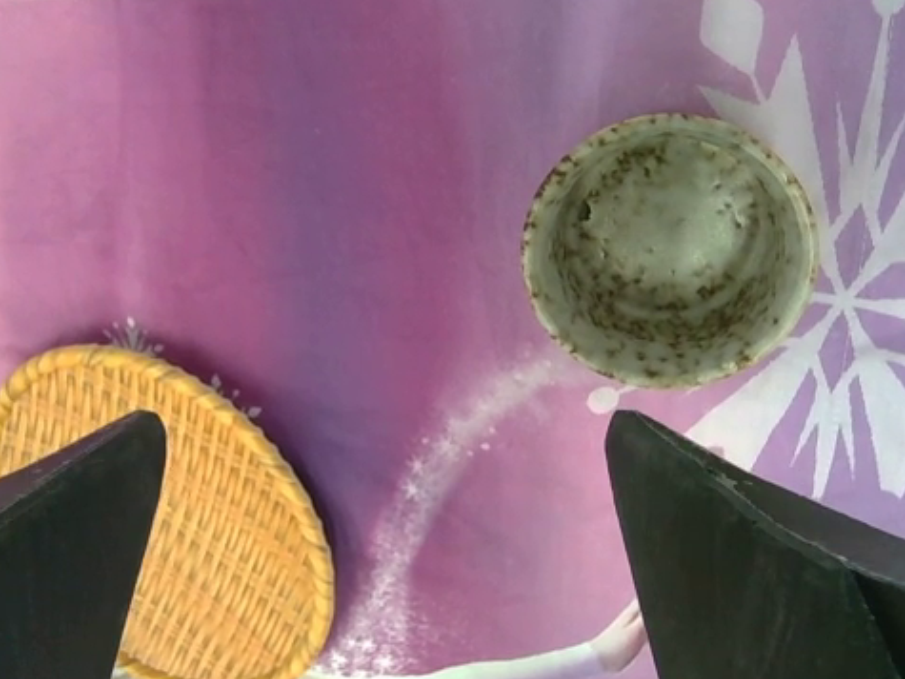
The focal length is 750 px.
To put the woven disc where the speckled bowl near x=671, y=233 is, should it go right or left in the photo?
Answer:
right
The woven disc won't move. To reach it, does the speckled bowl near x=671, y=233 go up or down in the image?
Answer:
down
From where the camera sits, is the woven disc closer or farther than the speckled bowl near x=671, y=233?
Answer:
farther
